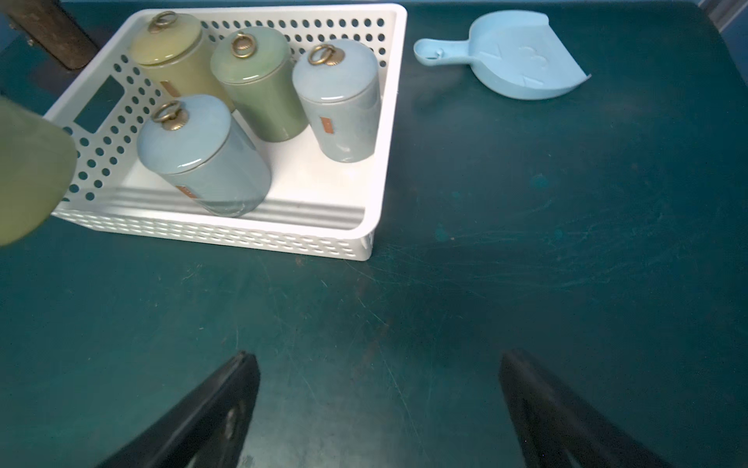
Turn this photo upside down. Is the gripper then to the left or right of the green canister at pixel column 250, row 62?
left
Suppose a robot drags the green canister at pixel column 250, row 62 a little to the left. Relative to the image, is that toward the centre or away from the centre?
away from the centre
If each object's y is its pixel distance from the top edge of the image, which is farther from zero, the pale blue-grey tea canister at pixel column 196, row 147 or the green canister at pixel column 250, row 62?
the pale blue-grey tea canister
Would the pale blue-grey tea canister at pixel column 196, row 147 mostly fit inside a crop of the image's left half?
yes
